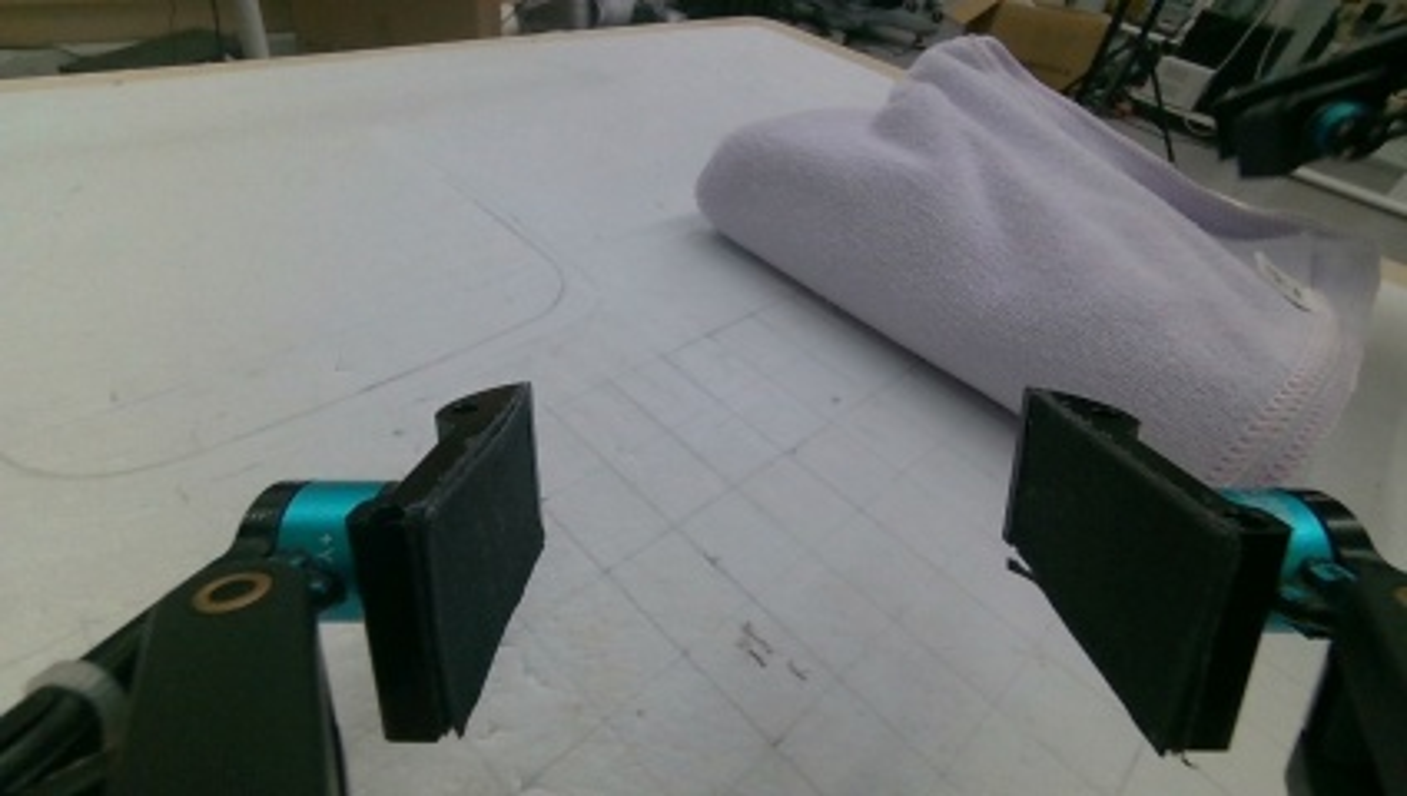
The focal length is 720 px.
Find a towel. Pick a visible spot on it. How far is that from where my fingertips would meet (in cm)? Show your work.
Where the fingertips would meet: at (765, 445), depth ≈ 11.4 cm
Towel: at (960, 207), depth ≈ 21.5 cm
Ahead = object depth − fingertip depth = 21.5 − 11.4 = 10.1 cm
Right of the fingertips ≈ 6.7 cm
Down from the fingertips ≈ -6.5 cm
Distance = √(ahead² + right² + down²) = √(10.1² + 6.7² + (-6.5)²) = 13.8 cm
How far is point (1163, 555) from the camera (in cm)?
7.3
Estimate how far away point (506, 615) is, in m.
0.086
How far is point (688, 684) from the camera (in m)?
0.135
